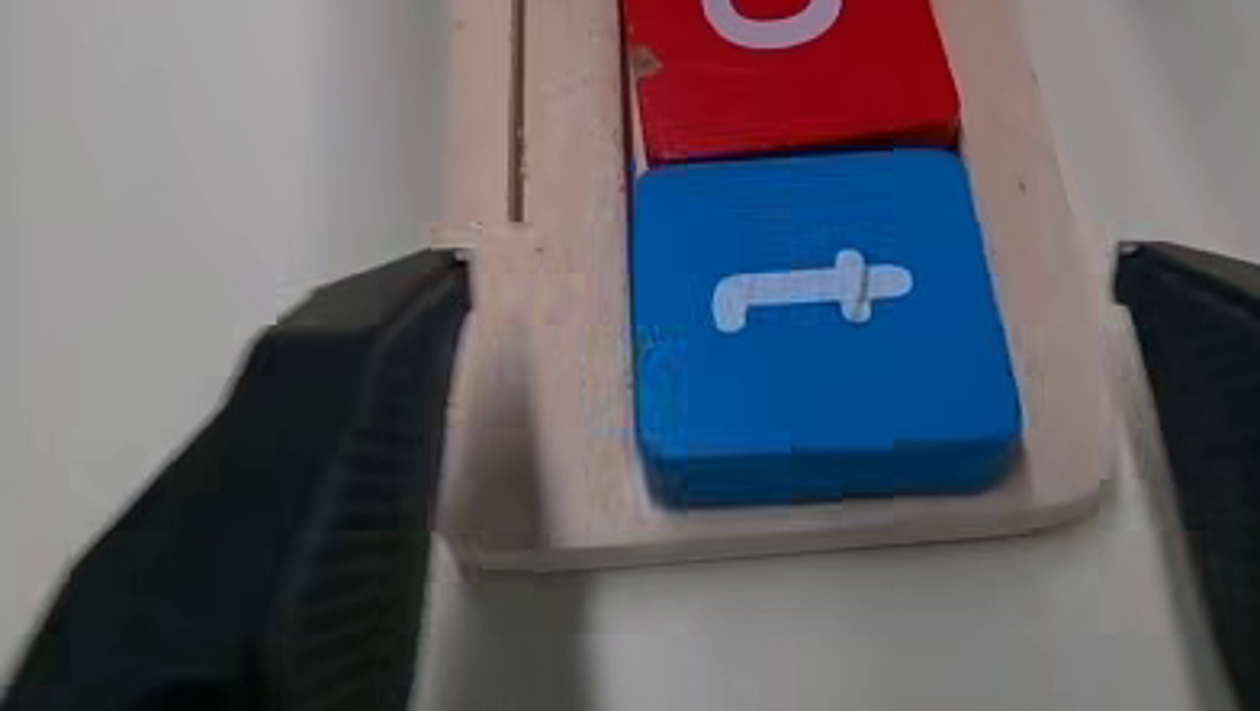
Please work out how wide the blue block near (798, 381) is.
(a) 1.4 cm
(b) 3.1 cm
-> b
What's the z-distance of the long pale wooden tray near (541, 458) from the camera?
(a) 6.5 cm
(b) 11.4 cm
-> b
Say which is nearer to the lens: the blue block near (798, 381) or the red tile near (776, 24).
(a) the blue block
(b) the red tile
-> a
